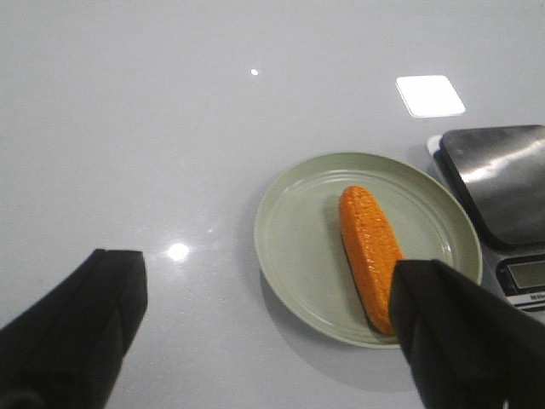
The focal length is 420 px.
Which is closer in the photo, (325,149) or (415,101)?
(325,149)

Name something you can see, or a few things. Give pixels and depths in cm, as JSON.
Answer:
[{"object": "corn", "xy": [368, 243], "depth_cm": 34.1}]

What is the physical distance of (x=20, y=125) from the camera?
0.462 meters

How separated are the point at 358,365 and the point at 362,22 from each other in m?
0.501

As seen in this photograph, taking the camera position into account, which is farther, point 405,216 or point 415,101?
point 415,101

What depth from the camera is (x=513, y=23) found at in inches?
26.04

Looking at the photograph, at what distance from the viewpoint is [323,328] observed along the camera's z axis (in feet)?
1.041

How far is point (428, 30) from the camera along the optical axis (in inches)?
24.97

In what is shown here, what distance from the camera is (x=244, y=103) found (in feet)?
1.663

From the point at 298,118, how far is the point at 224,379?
0.297 metres

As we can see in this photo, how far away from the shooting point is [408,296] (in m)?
0.094

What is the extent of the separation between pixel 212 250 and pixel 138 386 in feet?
0.400

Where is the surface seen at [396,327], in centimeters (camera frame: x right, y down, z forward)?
(3.0, 3.5, 10.3)

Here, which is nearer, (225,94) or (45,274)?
(45,274)

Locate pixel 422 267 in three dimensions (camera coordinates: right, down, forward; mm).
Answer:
(36, 20, 102)

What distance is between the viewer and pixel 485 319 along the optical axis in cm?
8.0

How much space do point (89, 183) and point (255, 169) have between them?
0.544ft

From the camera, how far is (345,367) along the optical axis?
0.324 metres
